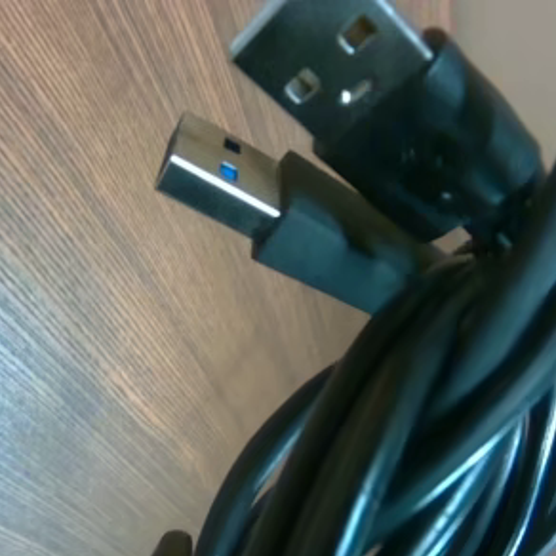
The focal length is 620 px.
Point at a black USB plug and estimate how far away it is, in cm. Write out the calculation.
Pixel: (320, 237)
Opposite edges: (262, 262), (321, 172)
Size in the image = sqrt((321 - 262)**2 + (262 - 172)**2) = 108 px
Physical size ~ 1.7 cm
Distance from the camera = focal length * physical size / size in the image = 620 * 1.7 / 108 = 9.8 cm
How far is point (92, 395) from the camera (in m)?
0.312
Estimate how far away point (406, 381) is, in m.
0.075
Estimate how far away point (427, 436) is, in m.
0.076
